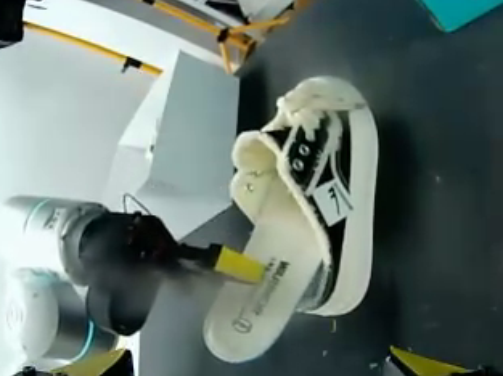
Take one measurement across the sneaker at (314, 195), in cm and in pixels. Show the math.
Actual size ≈ 13.4 cm
Opposite edges: (231, 191), (372, 199)
Size in the image = √((372 - 231)² + (199 - 191)²) = 141 px
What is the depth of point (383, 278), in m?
0.282
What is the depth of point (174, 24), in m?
1.924
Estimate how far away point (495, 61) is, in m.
0.218
